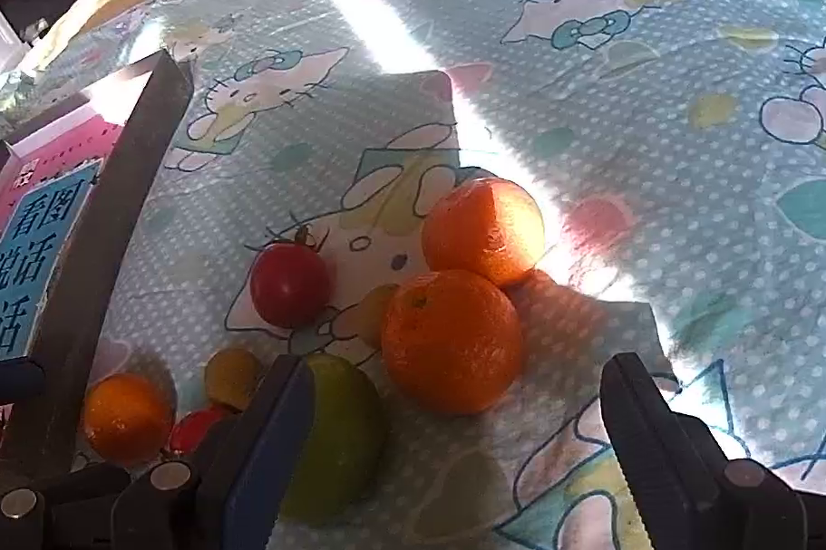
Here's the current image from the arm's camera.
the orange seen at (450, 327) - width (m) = 0.038
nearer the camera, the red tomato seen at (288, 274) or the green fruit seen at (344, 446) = green fruit
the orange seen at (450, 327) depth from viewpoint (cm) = 14.6
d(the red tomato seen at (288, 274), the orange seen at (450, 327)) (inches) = 3.2
